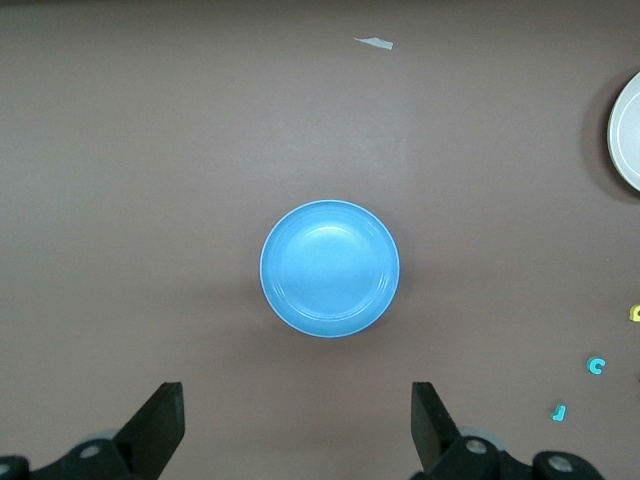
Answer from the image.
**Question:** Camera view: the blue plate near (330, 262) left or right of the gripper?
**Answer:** Pretty sure it's right.

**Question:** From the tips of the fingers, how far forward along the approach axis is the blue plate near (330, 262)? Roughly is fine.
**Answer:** 0.40 m from the fingertips.

